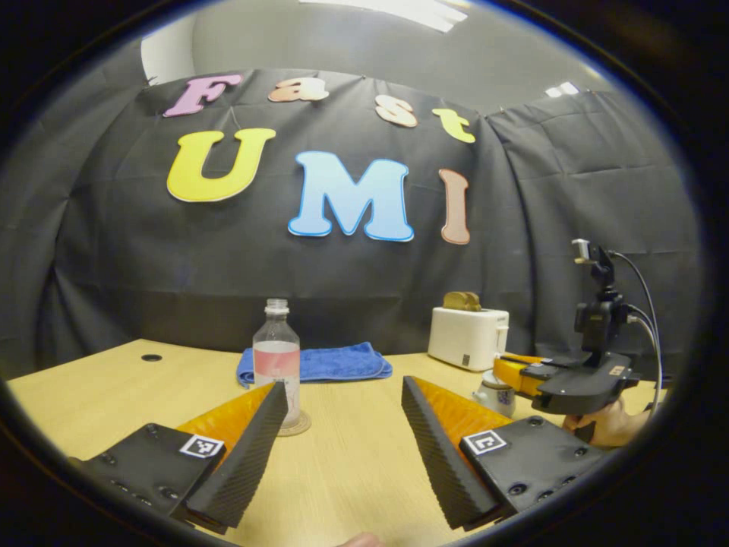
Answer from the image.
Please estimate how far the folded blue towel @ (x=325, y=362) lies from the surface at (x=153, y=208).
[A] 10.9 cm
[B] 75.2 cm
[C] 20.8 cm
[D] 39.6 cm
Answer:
[B] 75.2 cm
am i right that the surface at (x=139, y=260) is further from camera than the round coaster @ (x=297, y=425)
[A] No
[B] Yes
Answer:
[B] Yes
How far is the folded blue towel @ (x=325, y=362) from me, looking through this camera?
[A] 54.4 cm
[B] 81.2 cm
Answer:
[A] 54.4 cm
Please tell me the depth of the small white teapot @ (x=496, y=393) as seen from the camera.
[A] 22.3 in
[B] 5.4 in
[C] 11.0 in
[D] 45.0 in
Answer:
[C] 11.0 in
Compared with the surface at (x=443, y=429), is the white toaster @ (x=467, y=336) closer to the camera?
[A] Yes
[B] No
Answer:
[B] No
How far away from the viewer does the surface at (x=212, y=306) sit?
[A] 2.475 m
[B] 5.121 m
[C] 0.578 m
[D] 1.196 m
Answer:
[C] 0.578 m
